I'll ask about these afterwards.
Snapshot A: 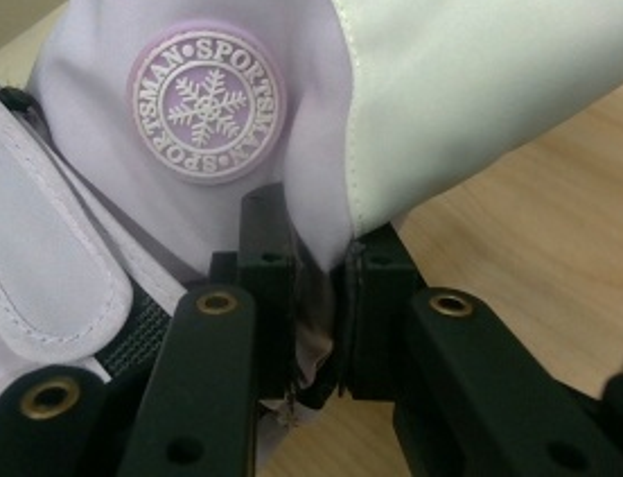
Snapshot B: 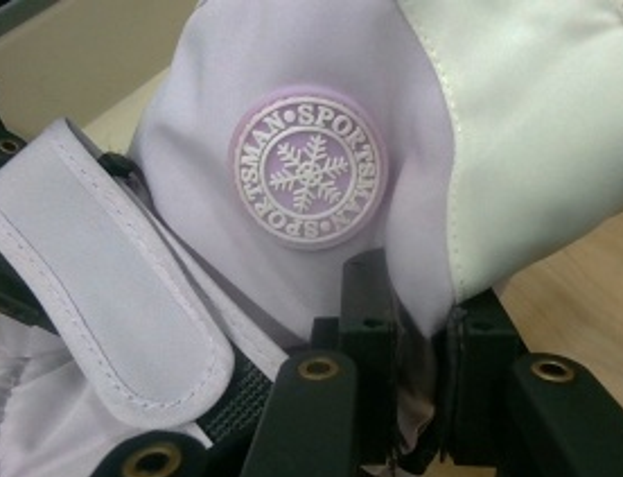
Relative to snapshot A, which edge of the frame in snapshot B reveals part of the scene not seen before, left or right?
left
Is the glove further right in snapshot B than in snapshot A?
yes
